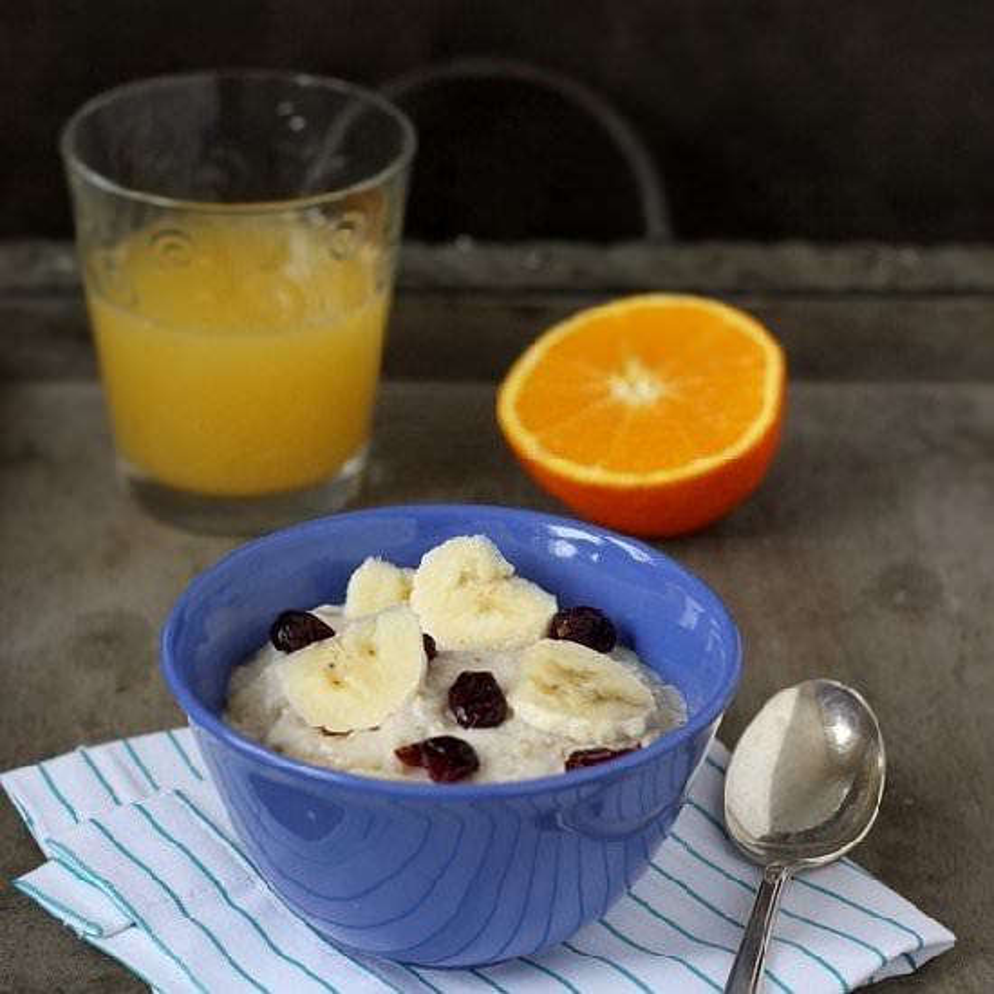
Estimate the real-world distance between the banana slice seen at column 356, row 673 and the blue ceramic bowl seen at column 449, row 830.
48 millimetres.
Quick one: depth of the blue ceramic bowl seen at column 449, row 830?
613 millimetres.
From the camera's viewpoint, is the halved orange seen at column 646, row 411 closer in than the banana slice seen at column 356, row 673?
No.
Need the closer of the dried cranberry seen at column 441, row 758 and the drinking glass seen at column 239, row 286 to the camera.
The dried cranberry.
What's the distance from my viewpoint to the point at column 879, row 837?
715 millimetres.
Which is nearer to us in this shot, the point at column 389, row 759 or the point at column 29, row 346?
The point at column 389, row 759.
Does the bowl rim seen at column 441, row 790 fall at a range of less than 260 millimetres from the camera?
No.
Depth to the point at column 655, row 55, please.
1161 millimetres.
